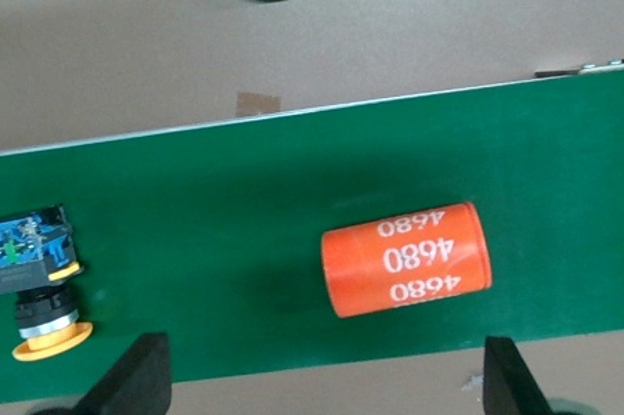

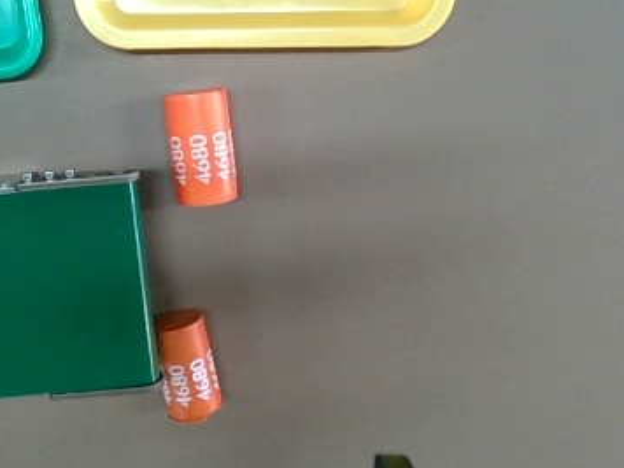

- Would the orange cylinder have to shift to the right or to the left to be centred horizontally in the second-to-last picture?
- Left.
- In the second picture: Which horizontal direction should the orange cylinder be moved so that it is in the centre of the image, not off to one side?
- Right.
